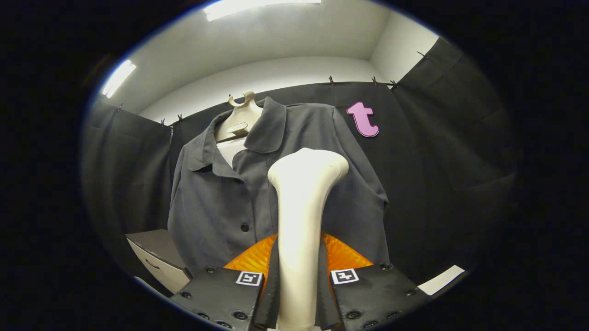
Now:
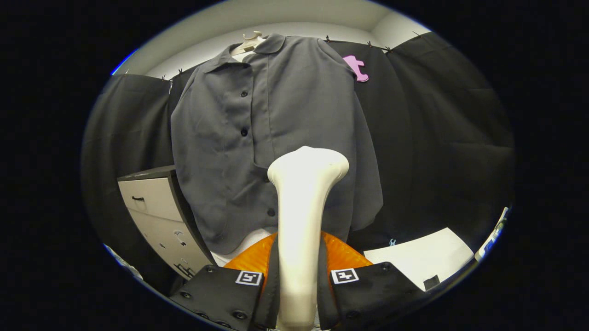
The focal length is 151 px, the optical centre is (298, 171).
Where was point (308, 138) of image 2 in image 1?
hidden
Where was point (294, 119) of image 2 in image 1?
hidden
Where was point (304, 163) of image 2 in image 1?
moved
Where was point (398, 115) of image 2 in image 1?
[411, 168]
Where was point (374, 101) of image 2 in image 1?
[386, 157]
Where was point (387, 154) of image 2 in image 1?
[401, 213]
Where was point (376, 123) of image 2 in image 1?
[389, 183]
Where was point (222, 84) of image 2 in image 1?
[212, 200]
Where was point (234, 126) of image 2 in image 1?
hidden
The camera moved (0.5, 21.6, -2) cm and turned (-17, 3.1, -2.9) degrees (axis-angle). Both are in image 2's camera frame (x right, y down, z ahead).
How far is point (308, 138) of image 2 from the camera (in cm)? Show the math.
Same point in image 1: hidden, so can't triangulate
Depth ≈ 25.7 cm
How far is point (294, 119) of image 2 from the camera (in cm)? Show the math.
Same point in image 1: hidden, so can't triangulate
Depth ≈ 25.7 cm
